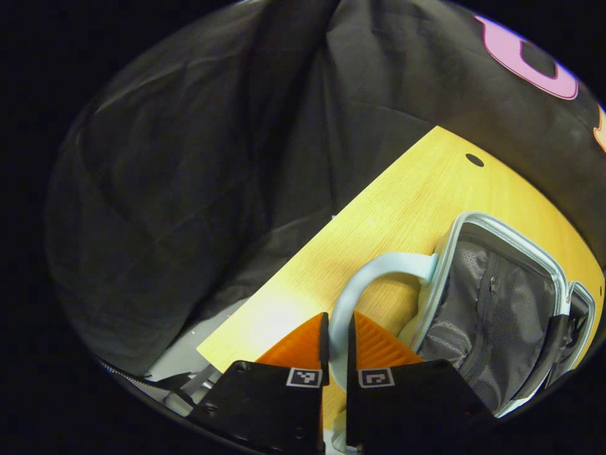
Question: Could you estimate how far point x=286, y=347 is from the camera? Round it.
Answer: 9 cm.

Question: How much distance separates the camera from the table located at x=391, y=208? Round it.
Answer: 24 cm.

